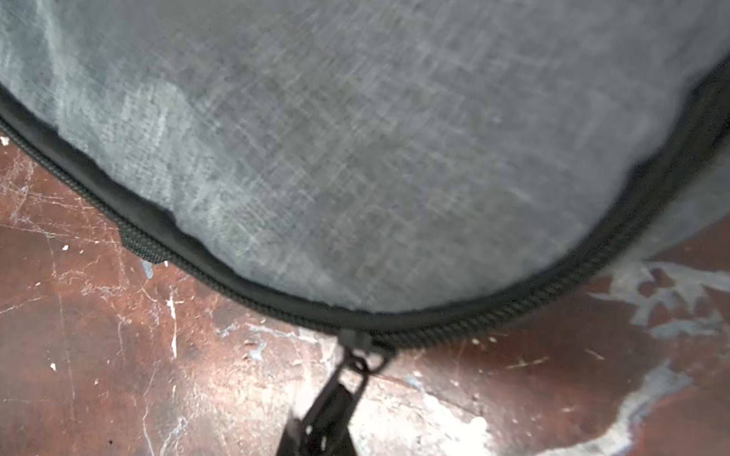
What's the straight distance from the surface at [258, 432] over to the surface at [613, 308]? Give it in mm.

143mm.

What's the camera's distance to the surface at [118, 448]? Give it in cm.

17.2cm.

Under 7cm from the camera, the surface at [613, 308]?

No.

